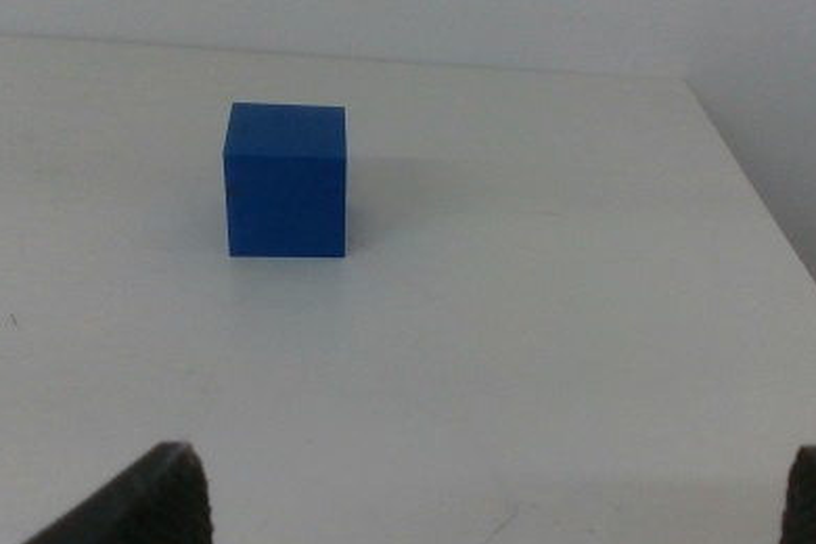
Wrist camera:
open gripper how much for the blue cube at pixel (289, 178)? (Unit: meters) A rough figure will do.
0.05
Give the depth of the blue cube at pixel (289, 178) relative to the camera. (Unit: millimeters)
408
